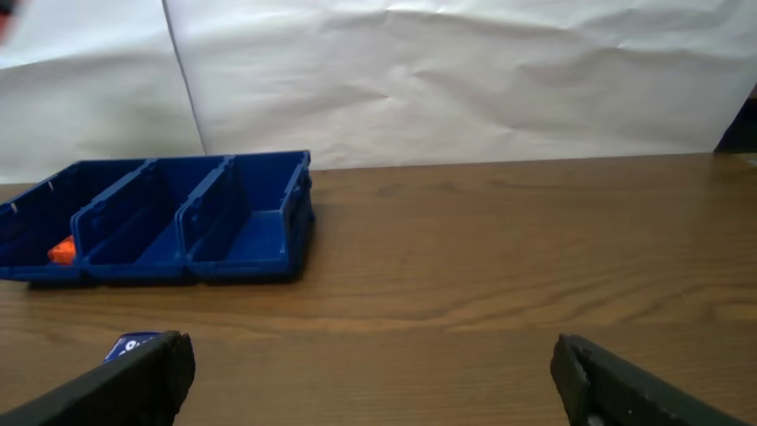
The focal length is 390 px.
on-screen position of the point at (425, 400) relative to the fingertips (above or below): Below
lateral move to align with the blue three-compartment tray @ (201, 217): Left: 17.3 centimeters
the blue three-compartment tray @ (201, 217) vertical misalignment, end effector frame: Down: 10.2 centimeters
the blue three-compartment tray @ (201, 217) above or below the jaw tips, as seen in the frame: Above
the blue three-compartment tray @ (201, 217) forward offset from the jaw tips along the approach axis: 25.0 centimeters
